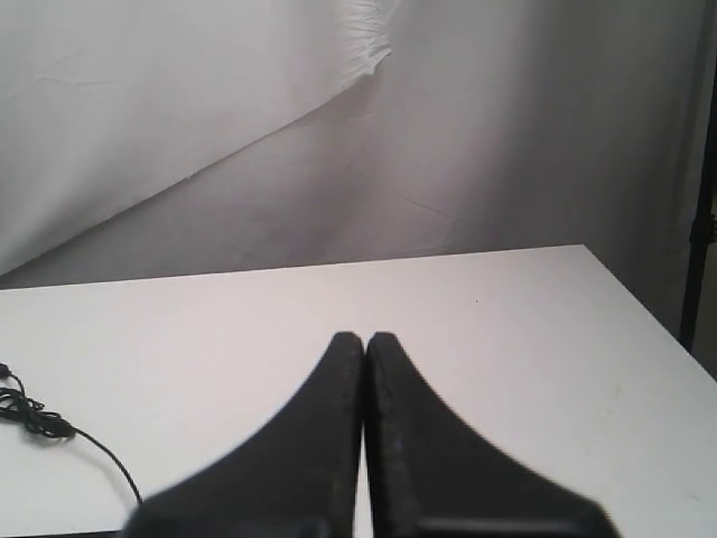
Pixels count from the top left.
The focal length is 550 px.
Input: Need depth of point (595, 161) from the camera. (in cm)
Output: I'd estimate 91.1 centimeters.
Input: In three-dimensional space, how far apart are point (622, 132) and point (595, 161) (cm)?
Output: Just about 5.9 centimeters.
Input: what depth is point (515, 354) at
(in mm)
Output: The camera is 519 millimeters from point (515, 354).
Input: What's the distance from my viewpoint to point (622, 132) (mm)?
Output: Point (622, 132) sits about 893 millimeters away.
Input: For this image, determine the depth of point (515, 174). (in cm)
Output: It's 91.4 centimeters away.
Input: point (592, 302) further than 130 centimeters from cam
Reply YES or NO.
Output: NO
